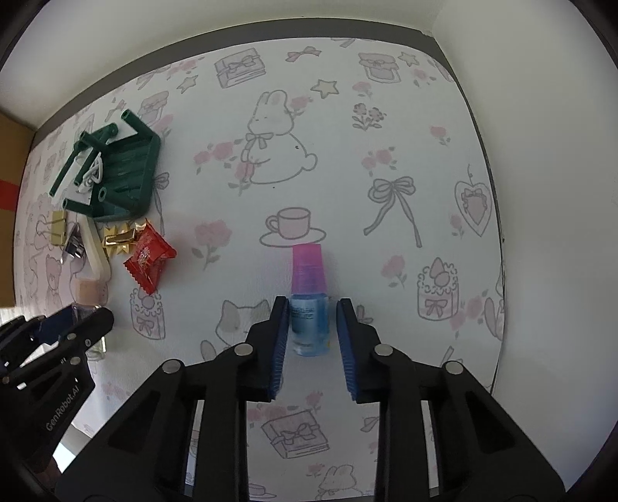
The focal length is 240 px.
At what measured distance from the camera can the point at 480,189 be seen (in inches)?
5.77

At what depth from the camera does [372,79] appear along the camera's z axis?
15.3cm

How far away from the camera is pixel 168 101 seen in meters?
0.143

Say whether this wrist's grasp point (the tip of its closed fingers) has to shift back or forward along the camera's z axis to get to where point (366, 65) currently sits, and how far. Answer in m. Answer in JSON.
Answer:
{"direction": "forward", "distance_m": 0.026}

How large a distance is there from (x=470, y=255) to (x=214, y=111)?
213 millimetres

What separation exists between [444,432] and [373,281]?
0.315 ft

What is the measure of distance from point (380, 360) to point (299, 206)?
0.097 metres

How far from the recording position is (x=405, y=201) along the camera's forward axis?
141mm

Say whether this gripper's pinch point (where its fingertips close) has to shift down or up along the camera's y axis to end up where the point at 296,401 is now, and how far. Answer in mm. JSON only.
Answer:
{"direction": "down", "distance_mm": 55}

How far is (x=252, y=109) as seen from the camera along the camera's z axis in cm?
14.5

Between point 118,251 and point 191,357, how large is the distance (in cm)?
9.1

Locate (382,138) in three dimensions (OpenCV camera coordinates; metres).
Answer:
(0.051, -0.080, 0.146)

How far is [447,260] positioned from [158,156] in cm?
21.5

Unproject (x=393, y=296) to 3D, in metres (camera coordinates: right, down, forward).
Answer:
(0.050, 0.026, 0.135)

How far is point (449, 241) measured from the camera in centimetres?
14.0

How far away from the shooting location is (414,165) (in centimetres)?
14.5

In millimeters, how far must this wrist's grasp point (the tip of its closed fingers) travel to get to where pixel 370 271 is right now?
44

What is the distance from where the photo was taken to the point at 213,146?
0.459 feet

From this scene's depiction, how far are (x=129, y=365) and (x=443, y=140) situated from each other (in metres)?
0.292

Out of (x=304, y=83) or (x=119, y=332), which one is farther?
(x=304, y=83)

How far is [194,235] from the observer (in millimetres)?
133

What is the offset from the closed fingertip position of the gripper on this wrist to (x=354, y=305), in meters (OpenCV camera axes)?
(0.025, -0.007, 0.004)

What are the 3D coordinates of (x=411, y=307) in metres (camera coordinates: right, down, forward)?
(0.063, 0.033, 0.134)

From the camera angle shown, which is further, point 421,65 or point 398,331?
point 421,65
